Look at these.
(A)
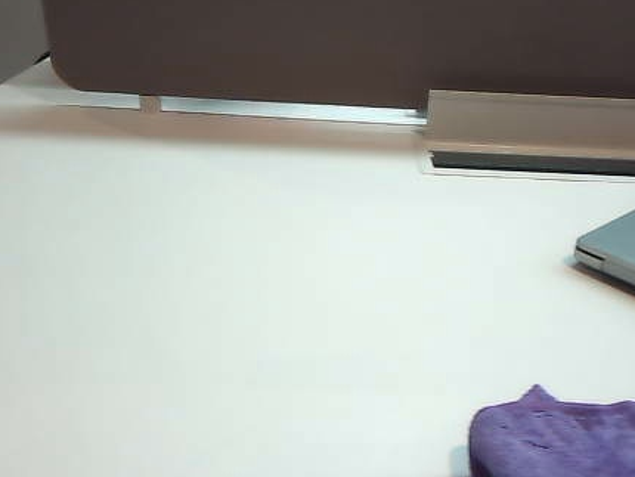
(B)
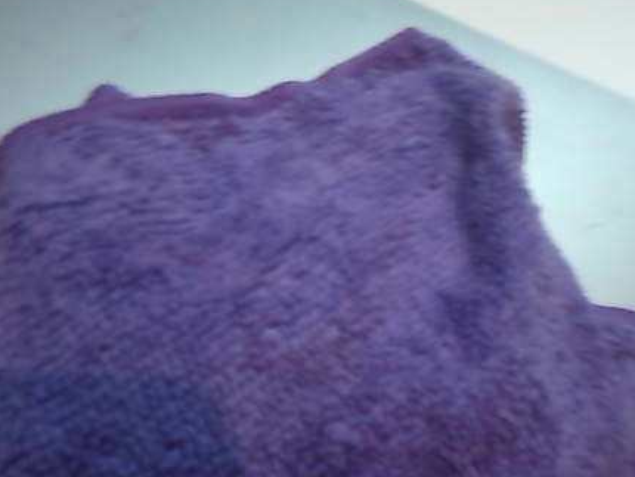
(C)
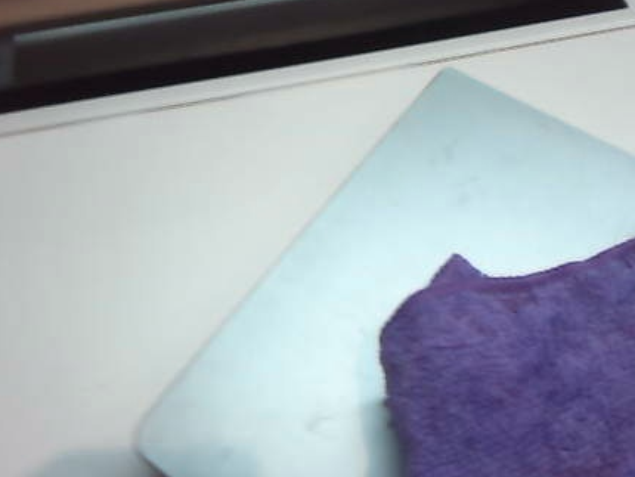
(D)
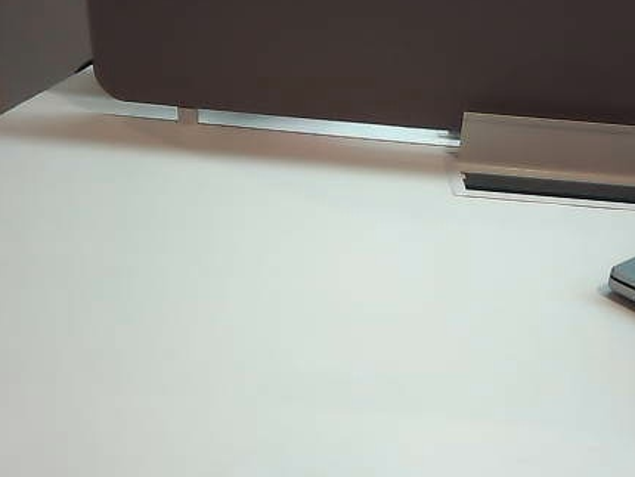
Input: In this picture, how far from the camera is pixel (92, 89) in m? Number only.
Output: 0.981
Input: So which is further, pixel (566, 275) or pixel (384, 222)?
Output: pixel (384, 222)
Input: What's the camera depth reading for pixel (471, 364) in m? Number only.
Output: 0.412
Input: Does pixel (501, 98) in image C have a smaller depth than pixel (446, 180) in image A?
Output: yes
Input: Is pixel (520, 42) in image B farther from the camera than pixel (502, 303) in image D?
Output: no
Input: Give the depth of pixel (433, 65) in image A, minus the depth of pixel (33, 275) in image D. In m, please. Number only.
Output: 0.276
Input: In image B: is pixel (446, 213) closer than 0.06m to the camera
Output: no
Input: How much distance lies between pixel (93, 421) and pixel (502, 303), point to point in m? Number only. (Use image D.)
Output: 0.284
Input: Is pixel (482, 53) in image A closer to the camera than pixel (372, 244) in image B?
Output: no
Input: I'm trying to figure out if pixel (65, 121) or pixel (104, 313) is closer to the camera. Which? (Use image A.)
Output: pixel (104, 313)
